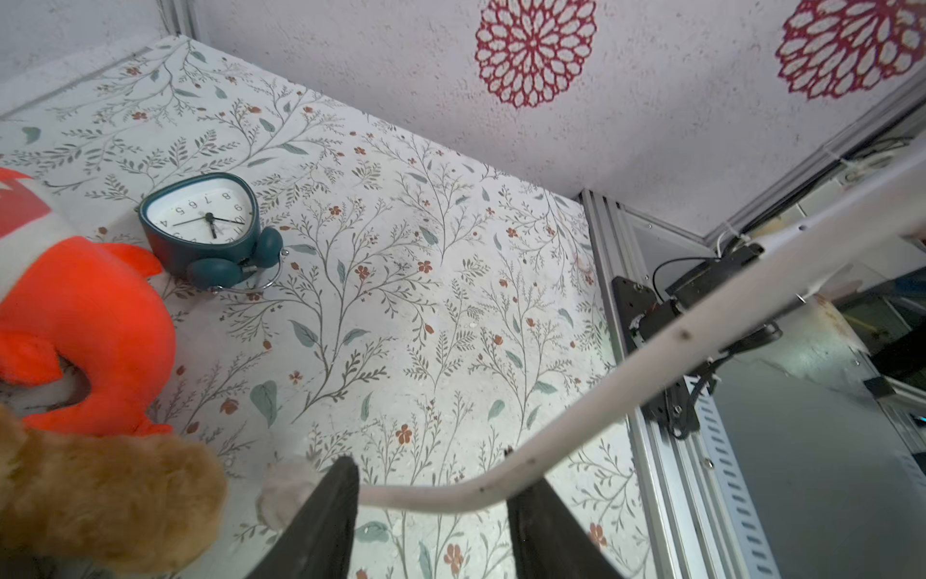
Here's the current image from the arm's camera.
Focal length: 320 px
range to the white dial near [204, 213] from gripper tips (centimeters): 28.6
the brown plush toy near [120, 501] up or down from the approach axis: down
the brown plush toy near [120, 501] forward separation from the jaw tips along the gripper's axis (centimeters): 3.4
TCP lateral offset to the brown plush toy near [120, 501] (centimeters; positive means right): -15.5
